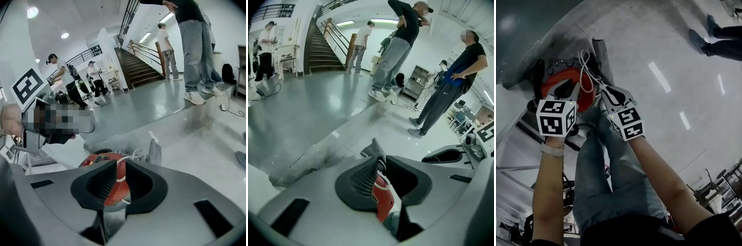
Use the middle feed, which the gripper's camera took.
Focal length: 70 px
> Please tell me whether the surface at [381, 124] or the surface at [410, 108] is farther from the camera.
The surface at [410, 108].
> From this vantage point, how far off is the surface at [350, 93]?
37.1 inches.
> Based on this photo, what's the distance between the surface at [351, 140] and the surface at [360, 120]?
9.4 inches.
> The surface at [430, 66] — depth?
67.8 inches.
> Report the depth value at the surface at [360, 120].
30.5 inches.
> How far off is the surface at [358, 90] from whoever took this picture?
43.0 inches.
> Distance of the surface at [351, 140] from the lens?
30.4 inches.
